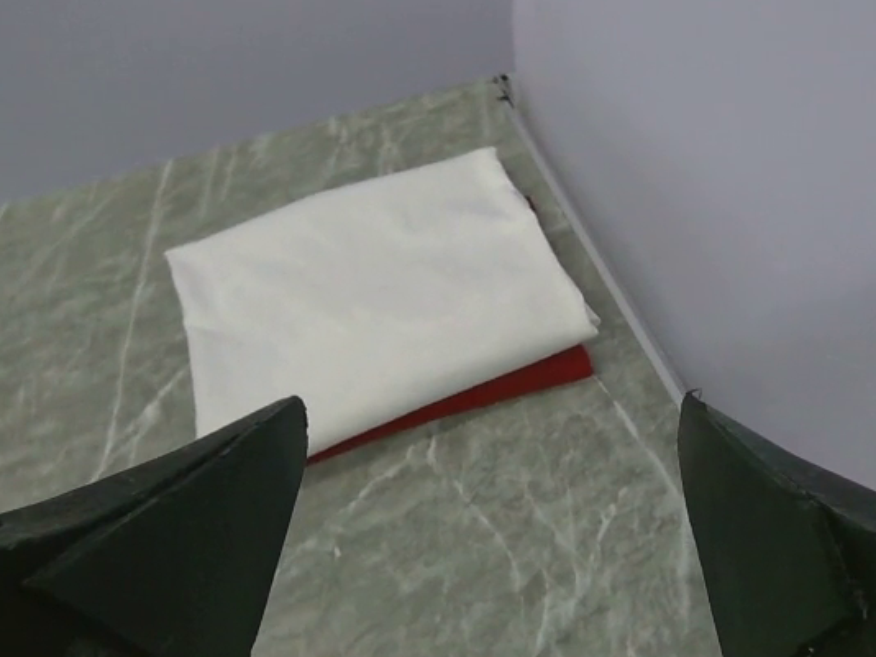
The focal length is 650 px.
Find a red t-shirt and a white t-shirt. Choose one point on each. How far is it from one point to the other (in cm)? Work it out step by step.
Red t-shirt: pixel (465, 403), depth ≈ 46.6 cm
White t-shirt: pixel (368, 293), depth ≈ 46.9 cm
Difference across the image ≈ 10.6 cm
Depth difference = 46.9 - 46.6 = 0.3 cm
Straight-line distance = sqrt(difference across the image^2 + depth difference^2) = sqrt(10.6^2 + 0.3^2) = 10.6 cm
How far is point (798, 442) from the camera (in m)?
0.387
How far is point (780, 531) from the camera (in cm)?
9.2
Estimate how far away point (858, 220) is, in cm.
29.0
